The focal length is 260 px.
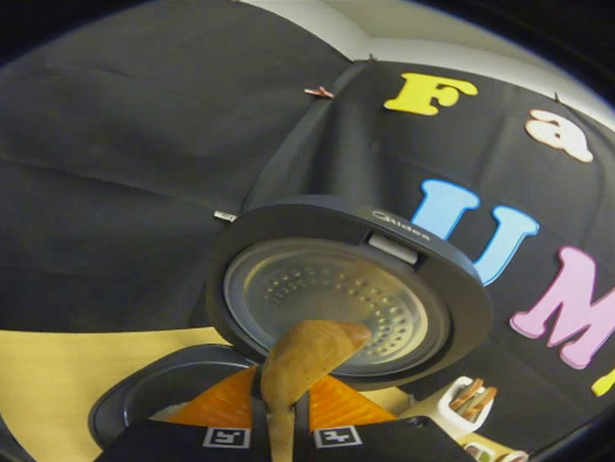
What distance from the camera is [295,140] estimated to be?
836mm

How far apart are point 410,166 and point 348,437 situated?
2.298 ft

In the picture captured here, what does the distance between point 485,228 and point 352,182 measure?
0.411 meters

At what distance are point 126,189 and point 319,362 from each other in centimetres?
87.8

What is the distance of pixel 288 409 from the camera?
0.085 metres

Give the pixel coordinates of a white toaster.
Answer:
(454, 407)

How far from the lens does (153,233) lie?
75.6cm

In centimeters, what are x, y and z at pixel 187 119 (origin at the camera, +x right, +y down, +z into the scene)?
(-36.7, -44.6, 69.5)

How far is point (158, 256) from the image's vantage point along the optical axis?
0.775 m

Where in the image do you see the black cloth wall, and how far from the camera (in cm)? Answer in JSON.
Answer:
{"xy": [90, 208], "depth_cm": 61.8}

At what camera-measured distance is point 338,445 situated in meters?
0.050

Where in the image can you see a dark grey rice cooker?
(350,293)

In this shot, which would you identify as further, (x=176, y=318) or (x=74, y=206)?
(x=176, y=318)

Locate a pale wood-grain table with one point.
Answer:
(40, 377)

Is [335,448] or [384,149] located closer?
[335,448]

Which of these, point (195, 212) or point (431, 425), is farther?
point (195, 212)

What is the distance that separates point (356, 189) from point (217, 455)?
755 mm

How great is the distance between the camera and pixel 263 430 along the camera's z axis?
0.203 feet

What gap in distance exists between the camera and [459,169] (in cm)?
55.0

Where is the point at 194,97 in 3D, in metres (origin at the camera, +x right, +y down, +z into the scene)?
(-0.339, -0.534, 0.661)

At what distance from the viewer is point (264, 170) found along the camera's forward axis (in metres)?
0.842

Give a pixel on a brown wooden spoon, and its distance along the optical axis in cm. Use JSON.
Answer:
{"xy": [302, 359], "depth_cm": 9.4}
